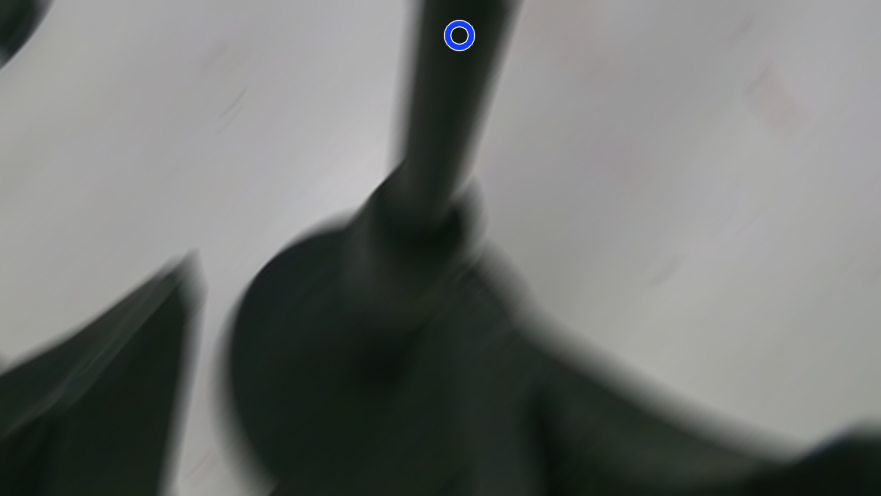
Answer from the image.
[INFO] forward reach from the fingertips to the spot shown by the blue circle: 8 mm
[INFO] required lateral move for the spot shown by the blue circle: right
